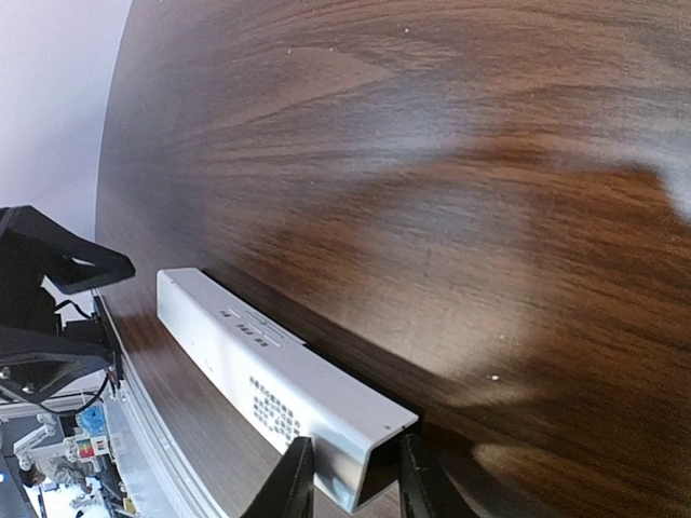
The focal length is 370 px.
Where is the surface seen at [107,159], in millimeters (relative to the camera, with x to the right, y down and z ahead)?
(-362, -145, 449)

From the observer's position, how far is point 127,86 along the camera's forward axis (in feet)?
1.221

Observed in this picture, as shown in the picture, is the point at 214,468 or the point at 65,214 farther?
the point at 65,214

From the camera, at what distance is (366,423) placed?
3.39 inches

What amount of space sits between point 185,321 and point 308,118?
4.02 inches

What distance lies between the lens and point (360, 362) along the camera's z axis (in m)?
0.113

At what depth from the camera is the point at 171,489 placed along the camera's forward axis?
0.983ft

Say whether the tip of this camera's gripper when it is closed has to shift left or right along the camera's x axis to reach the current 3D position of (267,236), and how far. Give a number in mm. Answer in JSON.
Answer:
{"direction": "left", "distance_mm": 35}

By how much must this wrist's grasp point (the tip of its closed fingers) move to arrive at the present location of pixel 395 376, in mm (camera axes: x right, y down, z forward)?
(12, -19, 11)

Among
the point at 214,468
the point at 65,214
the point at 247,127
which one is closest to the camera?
the point at 247,127

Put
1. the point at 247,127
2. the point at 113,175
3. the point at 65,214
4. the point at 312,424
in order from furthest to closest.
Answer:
the point at 65,214 > the point at 113,175 > the point at 247,127 > the point at 312,424

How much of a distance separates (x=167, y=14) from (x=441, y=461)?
395mm

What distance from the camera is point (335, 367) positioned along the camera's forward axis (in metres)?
0.112

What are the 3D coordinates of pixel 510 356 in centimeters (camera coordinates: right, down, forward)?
(3.8, 2.4, 8.0)

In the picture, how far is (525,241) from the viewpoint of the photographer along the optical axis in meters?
0.077

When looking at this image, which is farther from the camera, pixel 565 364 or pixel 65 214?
pixel 65 214

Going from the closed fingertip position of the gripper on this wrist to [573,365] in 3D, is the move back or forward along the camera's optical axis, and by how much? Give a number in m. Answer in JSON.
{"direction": "back", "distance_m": 0.024}

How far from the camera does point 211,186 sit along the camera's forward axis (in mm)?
182

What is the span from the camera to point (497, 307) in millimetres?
82

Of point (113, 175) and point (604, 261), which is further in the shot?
point (113, 175)

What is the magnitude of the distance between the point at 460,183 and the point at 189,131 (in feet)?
0.606

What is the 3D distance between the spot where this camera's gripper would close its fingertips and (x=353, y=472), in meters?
0.011

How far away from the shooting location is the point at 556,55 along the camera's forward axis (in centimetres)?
6.7

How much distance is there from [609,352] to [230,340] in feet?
0.372

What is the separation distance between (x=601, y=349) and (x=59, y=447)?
156.8cm

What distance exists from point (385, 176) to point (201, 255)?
13.1 centimetres

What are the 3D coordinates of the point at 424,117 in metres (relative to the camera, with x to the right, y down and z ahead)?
(0.020, -0.038, 0.093)
